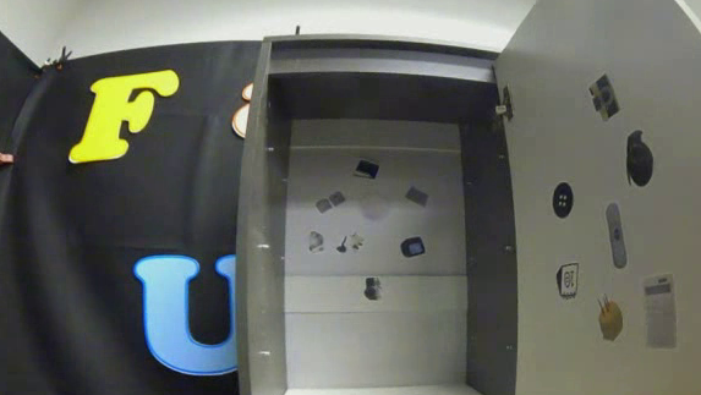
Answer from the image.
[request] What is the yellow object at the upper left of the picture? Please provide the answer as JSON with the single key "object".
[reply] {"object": "letter F"}
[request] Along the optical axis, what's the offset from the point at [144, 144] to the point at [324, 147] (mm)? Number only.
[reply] -132
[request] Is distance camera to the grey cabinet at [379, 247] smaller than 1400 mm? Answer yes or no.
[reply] yes
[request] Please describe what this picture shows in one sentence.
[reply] The picture shows an open grey cabinet with small pictures of objects on its back panel and door, standing beside a black cloth that bears large colourful letters.
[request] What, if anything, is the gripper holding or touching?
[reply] Nothing visible; no gripper is clearly in view.
